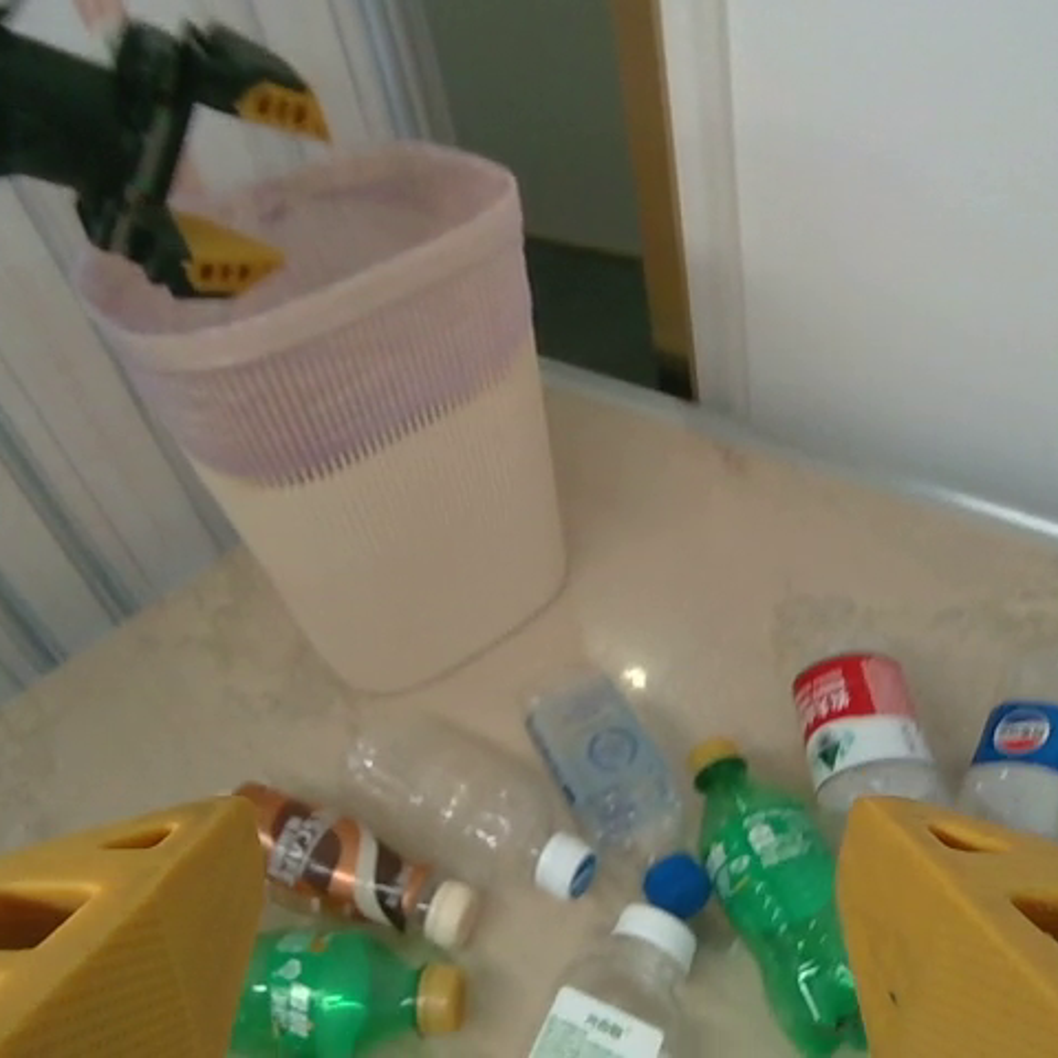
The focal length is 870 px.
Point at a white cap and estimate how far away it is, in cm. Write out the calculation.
Position in the image: (644, 924)
Edges: (623, 915), (693, 951)
Span in pixels = sqrt((693 - 623)**2 + (951 - 915)**2) = 79 px
Actual span ~ 3.7 cm
Depth = focal length * actual span / span in pixels = 870 * 3.7 / 79 = 40.7 cm
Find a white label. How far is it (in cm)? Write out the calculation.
Position in the image: (585, 1026)
Edges: (543, 1022), (649, 1022)
Span in pixels = 649 - 543 = 106 px
Actual span ~ 4.8 cm
Depth = focal length * actual span / span in pixels = 870 * 4.8 / 106 = 39.4 cm
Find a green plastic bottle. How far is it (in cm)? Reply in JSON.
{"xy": [765, 858], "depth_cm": 41.3}
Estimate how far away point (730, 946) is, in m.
0.443
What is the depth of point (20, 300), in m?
0.675
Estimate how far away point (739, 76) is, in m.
0.686
